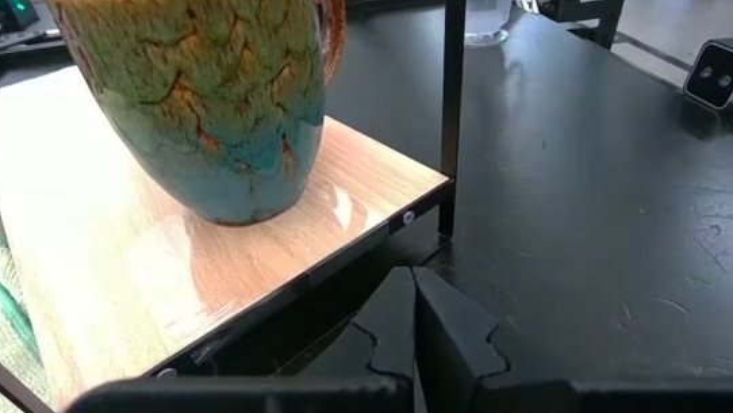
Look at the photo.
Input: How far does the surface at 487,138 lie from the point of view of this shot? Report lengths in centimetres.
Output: 35.5 cm
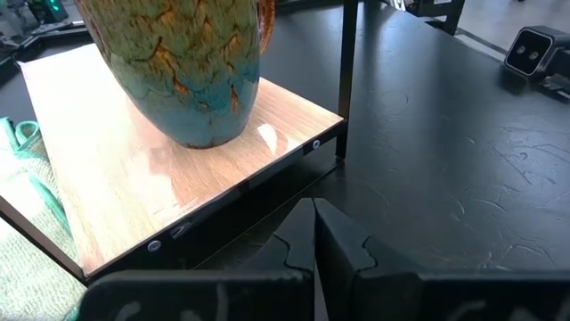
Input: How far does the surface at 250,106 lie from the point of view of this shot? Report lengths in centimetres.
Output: 21.6 cm
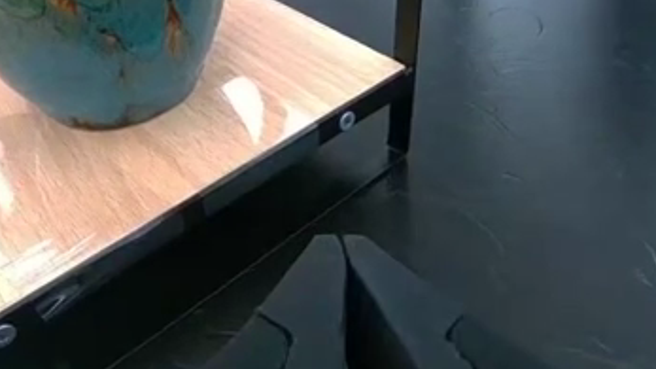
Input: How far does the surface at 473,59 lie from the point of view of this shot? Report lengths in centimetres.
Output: 31.7 cm
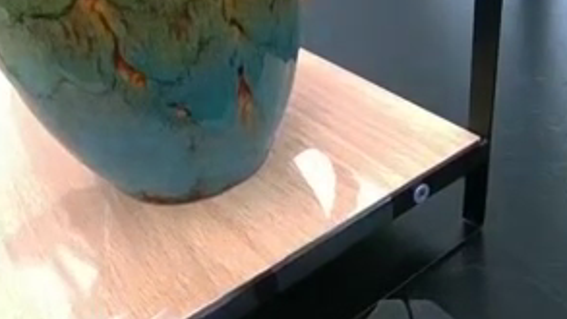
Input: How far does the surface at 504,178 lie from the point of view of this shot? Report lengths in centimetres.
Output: 27.9 cm
